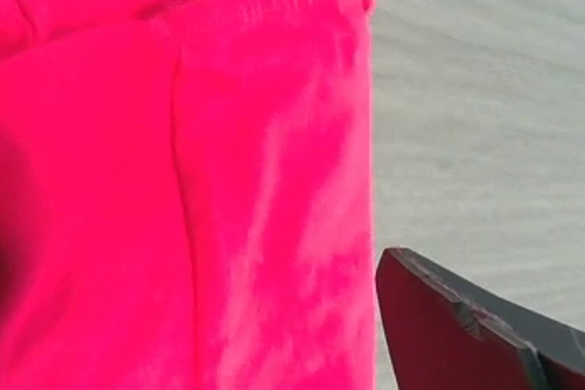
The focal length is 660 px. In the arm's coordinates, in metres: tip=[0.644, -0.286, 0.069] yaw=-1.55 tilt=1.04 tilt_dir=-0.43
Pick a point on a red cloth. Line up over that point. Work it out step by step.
Red cloth: pixel (150, 144)
Going straight down, the gripper lands at: (133, 247)
Gap right in the picture ≈ 0.006 m
Gap up in the picture ≈ 0.027 m
Picture right, in the arm's axes = (cos(yaw), sin(yaw)) = (cos(-1.55), sin(-1.55)) = (0.021, -1.000)
Picture up, in the arm's axes = (-sin(yaw), cos(yaw)) = (1.000, 0.021)
Move = gap right × picture right + gap up × picture up = 0.006 × (0.021, -1.000) + 0.027 × (1.000, 0.021) = (0.027, -0.005) m
New position = tip + move = (0.644, -0.286) + (0.027, -0.005) = (0.671, -0.291) m
Length of the move = √(0.027² + (-0.005)²) = 0.027 m
Already lined up (within 0.02 m)? 0.027 ≥ 0.02, so no
